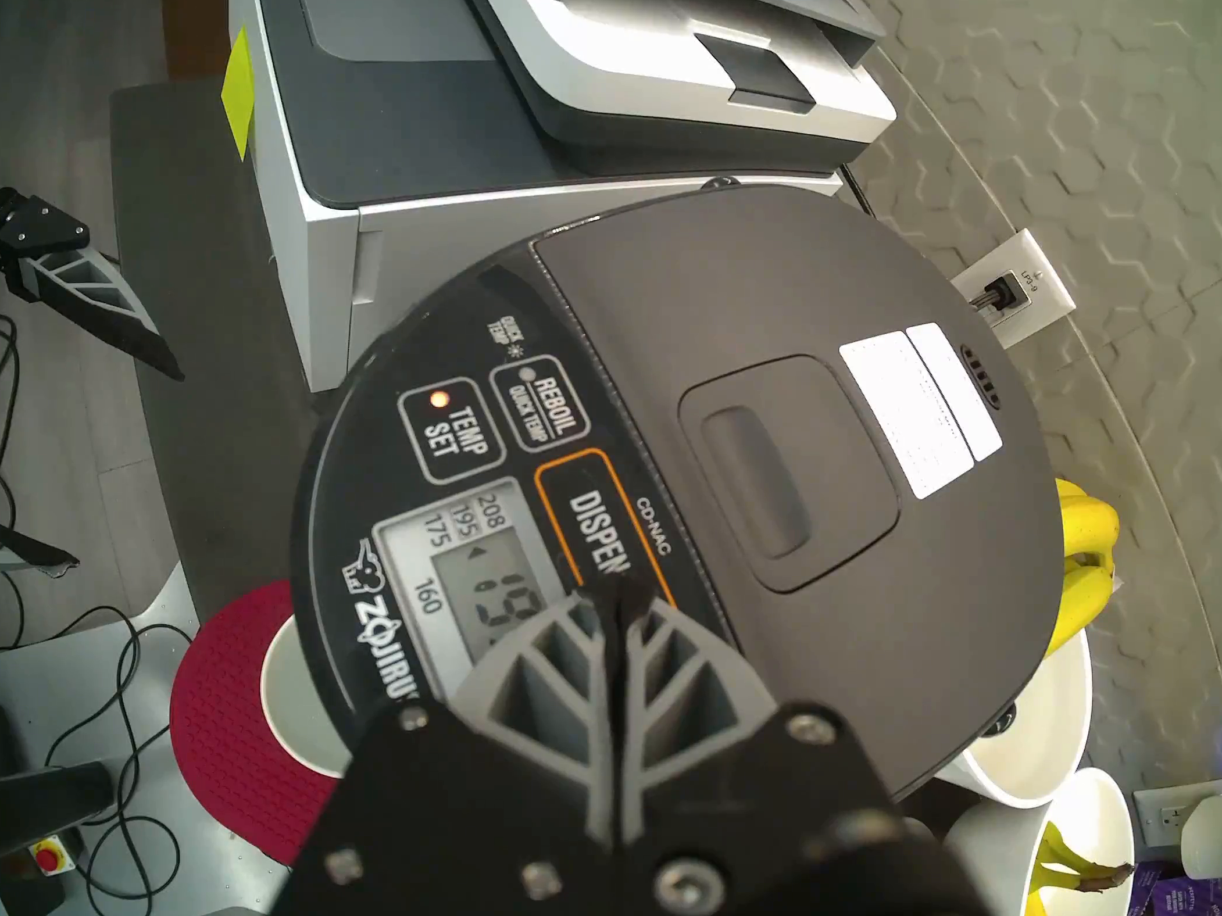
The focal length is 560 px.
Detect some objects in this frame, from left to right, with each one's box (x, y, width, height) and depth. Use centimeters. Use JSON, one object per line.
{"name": "red round placemat", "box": [170, 581, 167, 285], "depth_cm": 32.0}
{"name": "yellow sticky note", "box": [221, 29, 34, 130], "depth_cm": 35.5}
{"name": "white bowl", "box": [260, 615, 91, 164], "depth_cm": 27.3}
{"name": "white bowl", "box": [937, 630, 155, 178], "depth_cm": 37.2}
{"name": "yellow banana", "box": [1030, 861, 52, 31], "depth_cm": 30.9}
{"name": "yellow banana", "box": [1038, 822, 82, 56], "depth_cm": 31.6}
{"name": "yellow banana", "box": [1046, 567, 66, 86], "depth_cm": 34.0}
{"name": "yellow banana", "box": [1060, 495, 60, 69], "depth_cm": 34.3}

